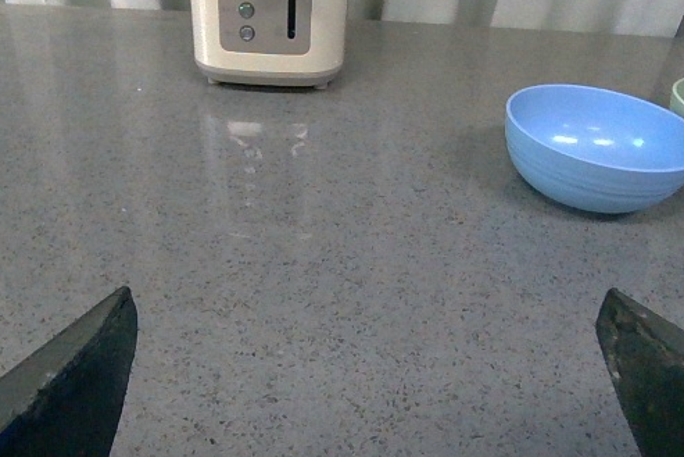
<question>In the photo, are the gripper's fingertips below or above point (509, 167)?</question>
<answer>below</answer>
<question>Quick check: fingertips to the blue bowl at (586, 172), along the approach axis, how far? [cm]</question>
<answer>22.4 centimetres</answer>
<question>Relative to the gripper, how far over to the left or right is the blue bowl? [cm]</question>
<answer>right by 16.3 centimetres</answer>
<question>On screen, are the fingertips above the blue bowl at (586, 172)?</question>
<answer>no</answer>
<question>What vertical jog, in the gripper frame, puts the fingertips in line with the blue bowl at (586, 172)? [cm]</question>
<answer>down by 9.1 centimetres</answer>
